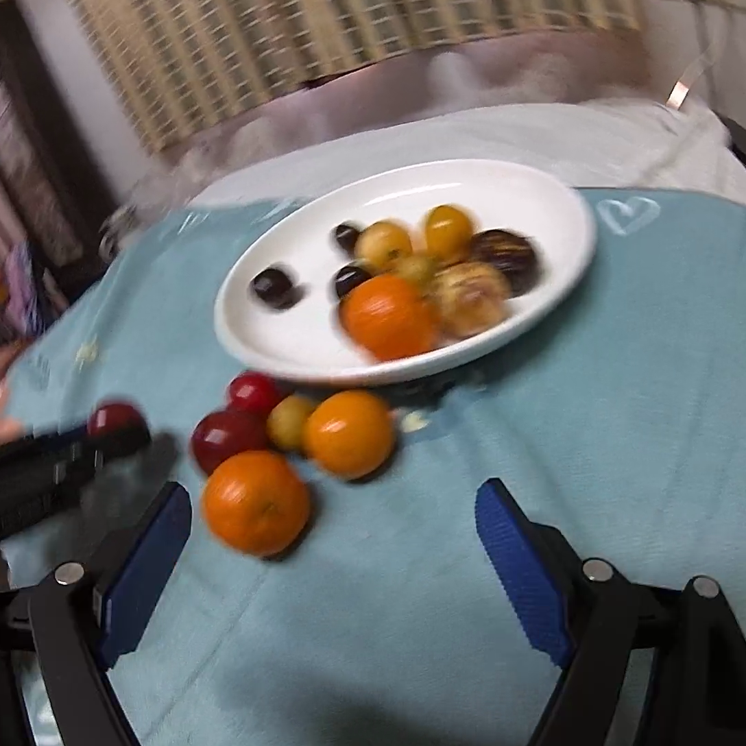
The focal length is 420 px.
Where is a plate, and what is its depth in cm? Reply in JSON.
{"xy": [301, 342], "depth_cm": 26.2}
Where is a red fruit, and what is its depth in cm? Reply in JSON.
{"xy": [229, 432], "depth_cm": 19.1}
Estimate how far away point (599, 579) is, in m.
0.065
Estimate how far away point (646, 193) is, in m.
0.221
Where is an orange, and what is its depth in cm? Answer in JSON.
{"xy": [256, 500], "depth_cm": 15.5}
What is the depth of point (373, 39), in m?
0.703
